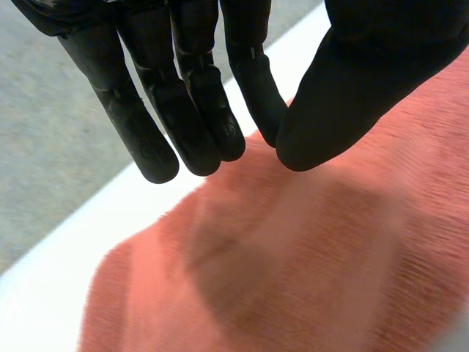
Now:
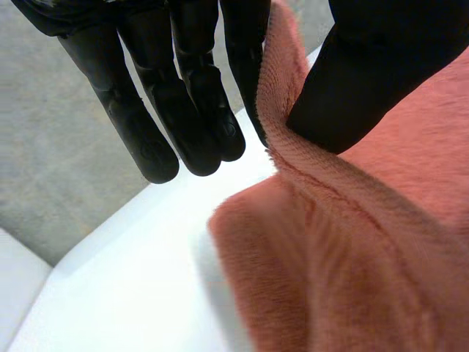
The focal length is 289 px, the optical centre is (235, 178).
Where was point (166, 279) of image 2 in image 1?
[57, 323]
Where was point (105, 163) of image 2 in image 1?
[22, 196]
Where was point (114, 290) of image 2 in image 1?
[13, 335]
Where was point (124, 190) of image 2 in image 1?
[46, 221]
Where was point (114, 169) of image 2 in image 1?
[33, 200]
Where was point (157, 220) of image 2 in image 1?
[68, 257]
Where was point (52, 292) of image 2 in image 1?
out of view
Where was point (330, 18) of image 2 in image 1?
hidden
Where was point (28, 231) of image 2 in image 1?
out of view
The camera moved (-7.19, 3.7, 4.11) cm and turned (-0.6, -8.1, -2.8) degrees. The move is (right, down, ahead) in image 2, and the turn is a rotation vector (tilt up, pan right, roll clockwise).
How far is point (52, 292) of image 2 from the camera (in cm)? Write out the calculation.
Same point in image 1: out of view, so can't triangulate
Depth ≈ 40.0 cm
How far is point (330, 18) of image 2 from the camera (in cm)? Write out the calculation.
Same point in image 1: hidden, so can't triangulate
Depth ≈ 59.5 cm
